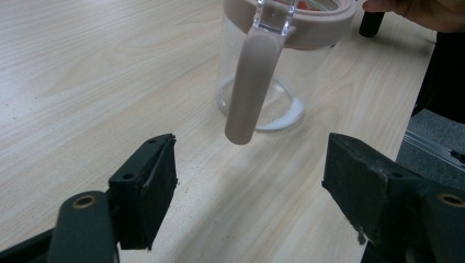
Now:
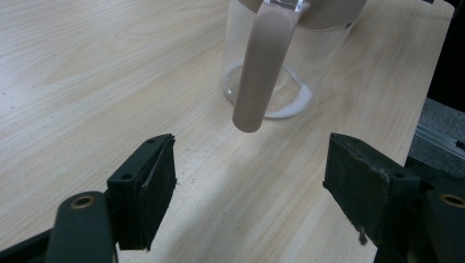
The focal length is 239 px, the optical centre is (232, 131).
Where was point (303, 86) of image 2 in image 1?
[294, 99]
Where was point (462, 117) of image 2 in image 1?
[456, 127]
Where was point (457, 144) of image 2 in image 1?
[452, 153]
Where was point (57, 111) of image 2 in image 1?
[57, 122]
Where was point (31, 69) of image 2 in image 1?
[33, 81]
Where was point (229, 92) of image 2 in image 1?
[224, 104]
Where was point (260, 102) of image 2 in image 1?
[250, 117]
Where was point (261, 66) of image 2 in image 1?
[250, 84]
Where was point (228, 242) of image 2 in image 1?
[219, 250]
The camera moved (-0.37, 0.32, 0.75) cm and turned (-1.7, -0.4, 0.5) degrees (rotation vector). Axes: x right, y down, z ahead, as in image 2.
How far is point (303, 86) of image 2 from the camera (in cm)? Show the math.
In image 1: (294, 99)
Lens distortion: small
With the camera's turn undone = (294, 99) rotated by (1.7, 0.4, -0.5) degrees = (296, 91)
Shift in x = 296 - 303 = -7 px, too small to triangulate
Estimated depth ≈ 16.2 cm
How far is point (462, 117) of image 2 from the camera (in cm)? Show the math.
In image 1: (456, 127)
Lens distortion: small
With the camera's turn undone = (456, 127) rotated by (1.7, 0.4, -0.5) degrees = (459, 118)
Shift in x = 459 - 462 = -3 px, too small to triangulate
Estimated depth ≈ 119.8 cm
